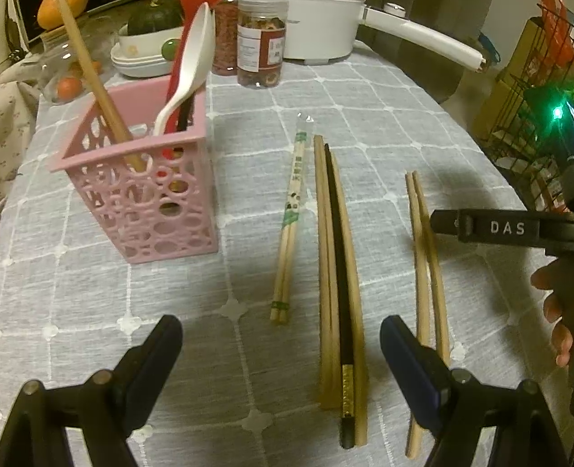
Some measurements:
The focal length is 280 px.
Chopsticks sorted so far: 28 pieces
**Question:** Could you check which is nearer to the camera, pixel (x=70, y=328) or the wooden handle at (x=89, y=66)? Answer in JSON.
**Answer:** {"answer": "wooden handle at (x=89, y=66)"}

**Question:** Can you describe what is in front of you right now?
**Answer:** I see a table covered with a grey patterned cloth, with several chopsticks laid out in groups. A pink basket holding utensils stands on the left, and jars and white containers are at the back. Part of a person's hand and a black device are visible at the right edge.

**Question:** The white pot at (x=315, y=7) to the white spoon at (x=188, y=66), how far (inches)? Round it. Answer in JSON.
**Answer:** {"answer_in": 11}

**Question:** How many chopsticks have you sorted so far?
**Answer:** I have sorted 28 pieces so far.

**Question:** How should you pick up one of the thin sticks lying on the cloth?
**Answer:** I should close my fingers gently across the middle of a single stick, taking care not to drag its neighbours along.

**Question:** Is the printed paper sleeve at (x=290, y=229) in excess of 19 inches from the lens? Answer in JSON.
**Answer:** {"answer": false}

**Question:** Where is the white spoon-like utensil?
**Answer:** It is in the pink perforated basket, together with other utensils.

